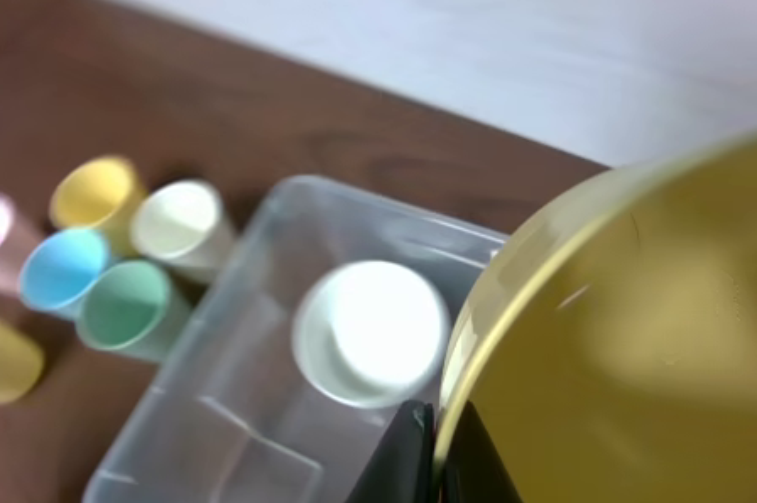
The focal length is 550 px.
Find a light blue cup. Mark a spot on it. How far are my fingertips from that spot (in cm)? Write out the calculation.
Where the fingertips would meet: at (429, 445), depth ≈ 9.5 cm
Light blue cup: at (70, 260), depth ≈ 50.6 cm
Ahead = object depth − fingertip depth = 50.6 − 9.5 = 41.1 cm
Right of the fingertips ≈ -33.5 cm
Down from the fingertips ≈ -1.9 cm
Distance = √(ahead² + right² + down²) = √(41.1² + (-33.5)² + (-1.9)²) = 53.1 cm
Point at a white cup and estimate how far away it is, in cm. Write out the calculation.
Location: (183, 228)
Edges: (166, 264), (209, 184)
Size in pixels = √((209 − 166)² + (264 − 184)²) = 91 px
Physical size ≈ 8.4 cm
Depth = focal length × physical size ÷ size in pixels = 550 × 8.4 ÷ 91 = 50.8 cm
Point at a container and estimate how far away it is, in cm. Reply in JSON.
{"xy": [239, 454], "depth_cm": 46.9}
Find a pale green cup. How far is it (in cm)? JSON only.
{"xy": [134, 316], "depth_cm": 49.5}
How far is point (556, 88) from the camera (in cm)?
48.9
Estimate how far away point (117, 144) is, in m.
0.671
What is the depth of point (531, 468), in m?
0.131
